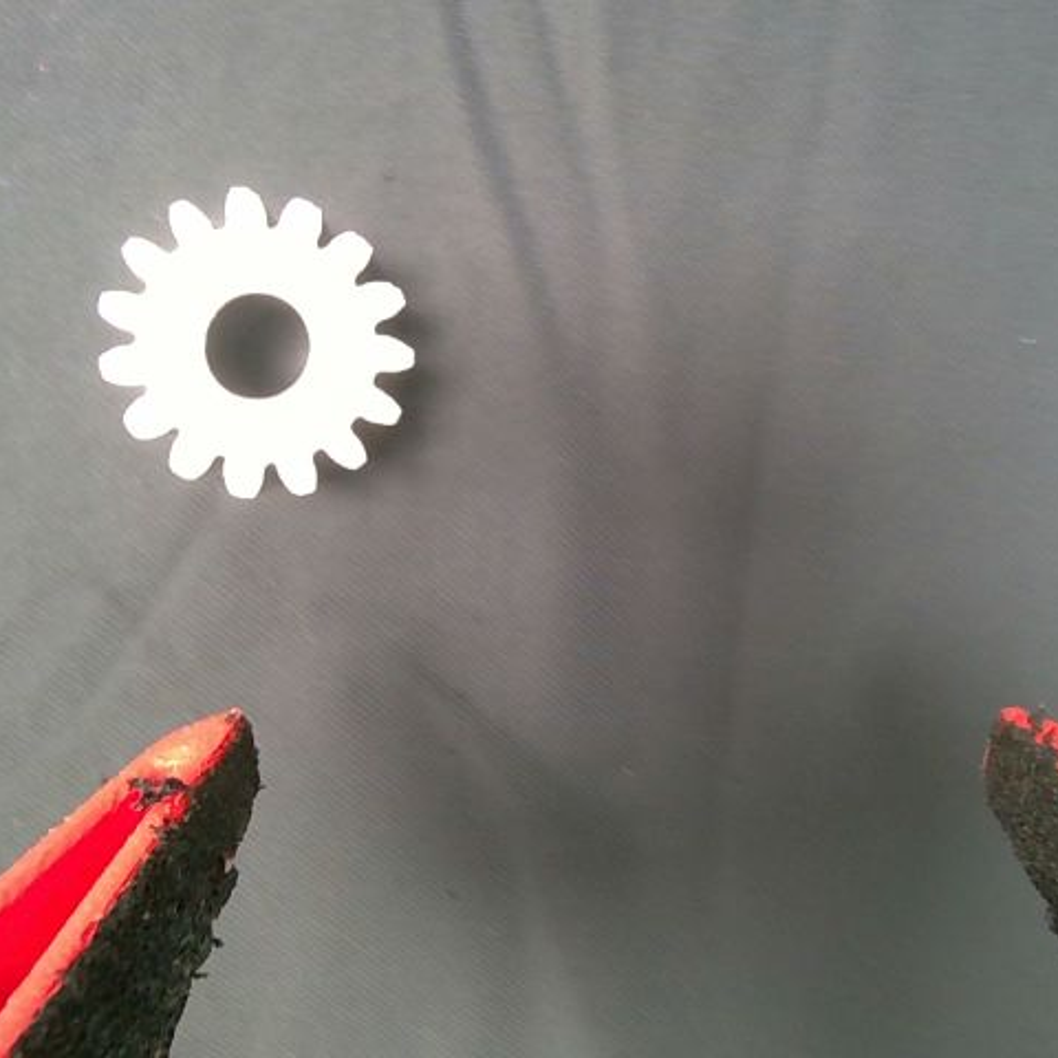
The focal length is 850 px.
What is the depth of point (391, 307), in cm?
12.5
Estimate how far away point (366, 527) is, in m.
0.152
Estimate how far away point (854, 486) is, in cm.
15.9
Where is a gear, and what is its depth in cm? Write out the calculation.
Location: (245, 263)
Edges: (250, 190), (261, 485)
Size in pixels = √((261 − 250)² + (485 − 190)²) = 295 px
Physical size ≈ 4.3 cm
Distance from the camera = focal length × physical size / size in pixels = 850 × 4.3 / 295 = 12.4 cm
